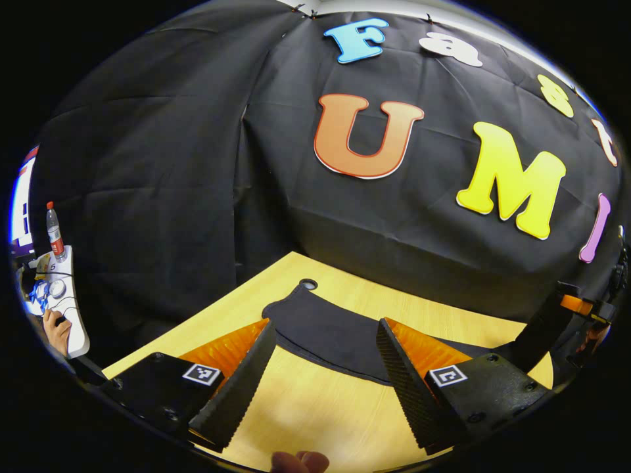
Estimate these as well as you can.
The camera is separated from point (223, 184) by 69.6 centimetres.
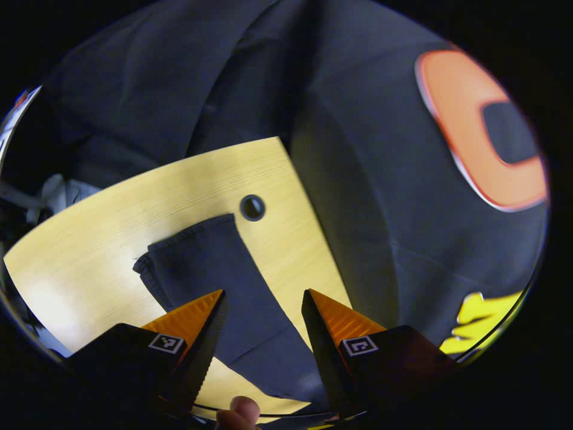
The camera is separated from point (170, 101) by 38.1 centimetres.
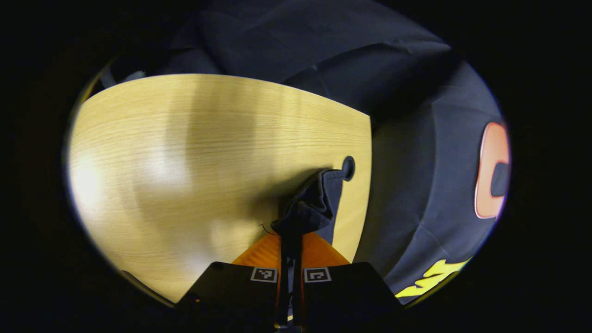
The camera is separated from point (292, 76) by 47.1 centimetres.
